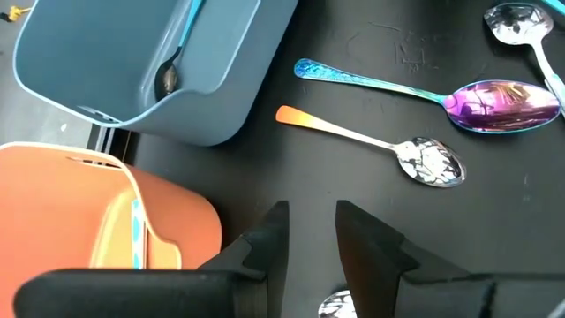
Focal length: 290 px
Turn this picture upside down. Is the iridescent spoon located at <503, 105> then on the left or right of the black spoon located at <168, 79>?
Answer:
left
With a horizontal ruler's zero at the left edge of the photo, which has the larger reading, the iridescent spoon located at <503, 105> or the black spoon located at <168, 79>?
Answer:
the iridescent spoon
Is the claim 'the iridescent spoon located at <503, 105> is nearer the camera than the black spoon located at <168, 79>' true?
Answer:
yes
Ranking the objects by how close they appear to the image's bottom edge, closest first, does the orange-handled spoon located at <371, 140> rank above the black spoon located at <168, 79>?
Answer:
yes
Viewing the camera frame correctly, on which side of the gripper is the orange-handled spoon located at <371, 140>, left or right?
Answer:
right
